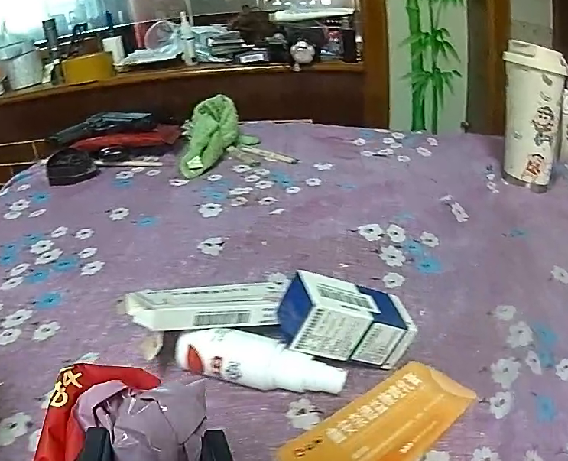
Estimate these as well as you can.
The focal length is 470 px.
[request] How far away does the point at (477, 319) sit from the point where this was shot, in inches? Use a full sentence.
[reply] The z-distance from the camera to the point at (477, 319) is 12.8 in.
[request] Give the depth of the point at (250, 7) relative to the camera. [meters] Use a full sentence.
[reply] The camera sees the point at (250, 7) at a depth of 0.930 m.
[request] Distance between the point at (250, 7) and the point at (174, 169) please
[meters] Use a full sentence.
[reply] Taking depth into account, the point at (250, 7) and the point at (174, 169) are 0.534 m apart.
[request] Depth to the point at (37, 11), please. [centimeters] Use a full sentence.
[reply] The camera is separated from the point at (37, 11) by 96.9 cm.
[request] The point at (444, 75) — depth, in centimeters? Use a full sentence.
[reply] Looking through the camera, the point at (444, 75) is about 97.1 cm away.
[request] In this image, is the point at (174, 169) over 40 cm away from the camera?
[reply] Yes.
